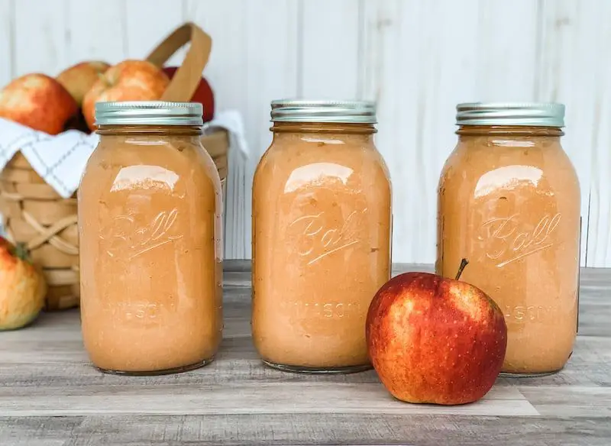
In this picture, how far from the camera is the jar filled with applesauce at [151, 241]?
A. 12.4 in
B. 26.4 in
B. 26.4 in
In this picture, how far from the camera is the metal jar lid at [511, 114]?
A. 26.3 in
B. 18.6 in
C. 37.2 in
A. 26.3 in
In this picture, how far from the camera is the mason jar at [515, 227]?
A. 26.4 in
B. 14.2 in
A. 26.4 in
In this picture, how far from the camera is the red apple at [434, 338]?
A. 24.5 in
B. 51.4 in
A. 24.5 in
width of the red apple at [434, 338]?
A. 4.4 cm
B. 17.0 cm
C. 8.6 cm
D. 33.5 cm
C. 8.6 cm
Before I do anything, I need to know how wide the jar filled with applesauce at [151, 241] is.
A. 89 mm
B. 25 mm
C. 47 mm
A. 89 mm
